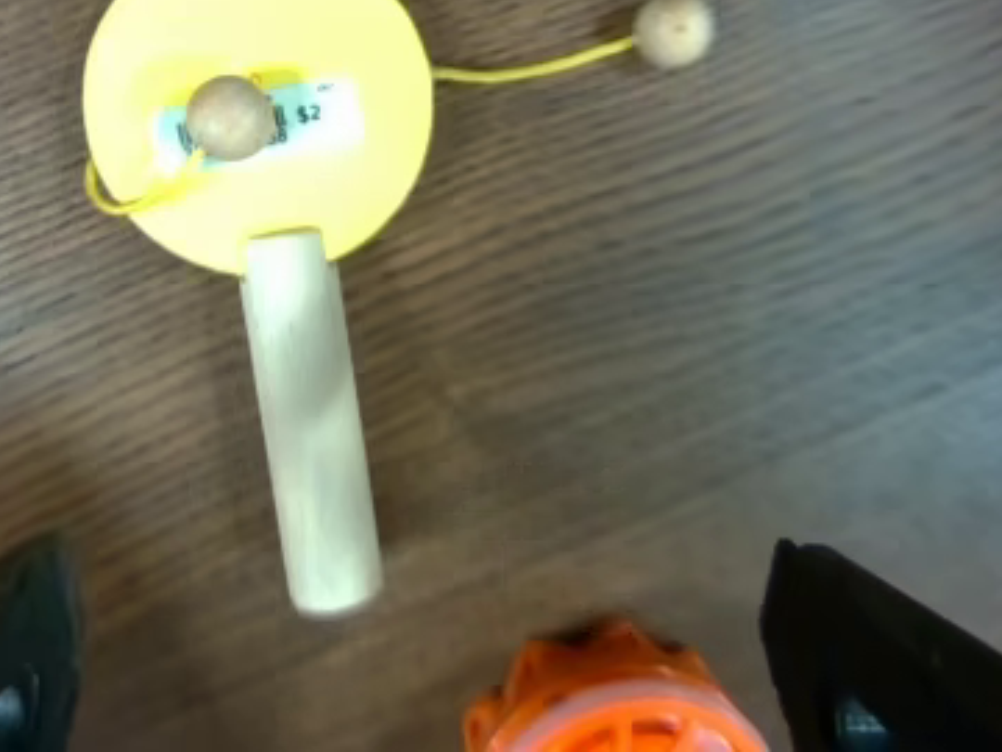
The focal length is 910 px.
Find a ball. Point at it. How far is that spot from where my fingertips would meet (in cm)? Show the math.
Where the fingertips would meet: pixel (443, 579), depth ~ 9.5 cm
Ball: pixel (226, 107), depth ~ 12.4 cm
Forward = object depth - fingertip depth = 12.4 - 9.5 = 2.9 cm
Right of the fingertips ~ -3.0 cm
Down from the fingertips ~ -5.4 cm
Distance = sqrt(forward**2 + right**2 + down**2) = sqrt(2.9**2 + (-3.0)**2 + (-5.4)**2) = 6.8 cm
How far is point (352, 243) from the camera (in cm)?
13.7
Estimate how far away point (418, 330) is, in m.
0.151
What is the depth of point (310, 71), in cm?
13.3
